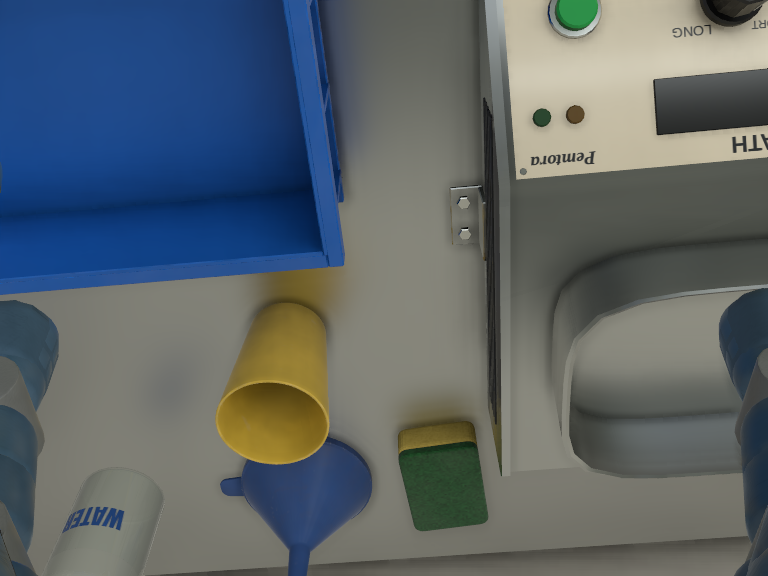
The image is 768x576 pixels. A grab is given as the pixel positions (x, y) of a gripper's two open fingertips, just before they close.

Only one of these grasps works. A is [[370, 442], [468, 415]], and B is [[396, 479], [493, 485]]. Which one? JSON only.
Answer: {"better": "B", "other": "slips"}

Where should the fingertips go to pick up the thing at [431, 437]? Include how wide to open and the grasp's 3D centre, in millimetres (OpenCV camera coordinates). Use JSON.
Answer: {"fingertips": [[392, 475], [493, 462]], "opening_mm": 87, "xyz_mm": [51, 156, 627]}

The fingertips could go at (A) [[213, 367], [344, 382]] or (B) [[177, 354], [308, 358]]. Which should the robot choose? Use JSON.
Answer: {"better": "A", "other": "finger_hits_object"}

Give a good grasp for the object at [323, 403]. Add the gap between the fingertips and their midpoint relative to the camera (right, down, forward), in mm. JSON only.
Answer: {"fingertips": [[211, 382], [342, 403]], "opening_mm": 90, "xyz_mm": [-73, 72, 498]}

